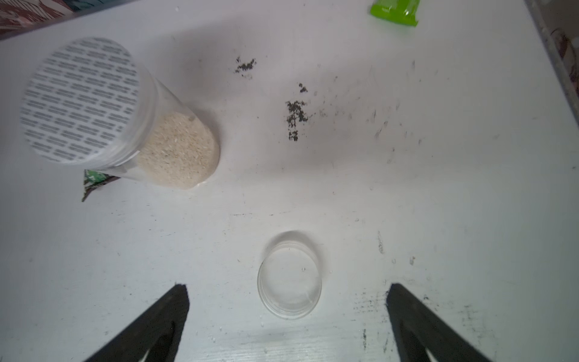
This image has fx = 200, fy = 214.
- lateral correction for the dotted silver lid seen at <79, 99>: Left.
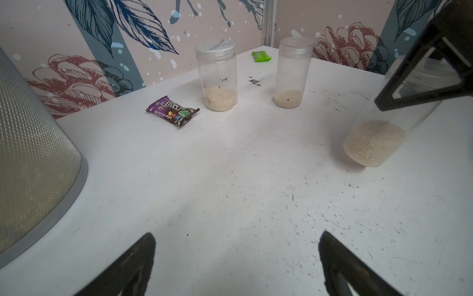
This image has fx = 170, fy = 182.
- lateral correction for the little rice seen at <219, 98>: Left.
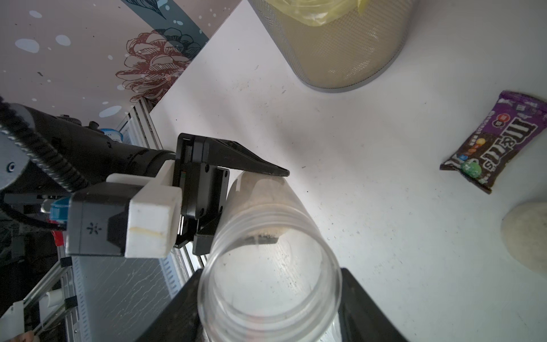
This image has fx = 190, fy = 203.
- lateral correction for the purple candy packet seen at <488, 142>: Right.
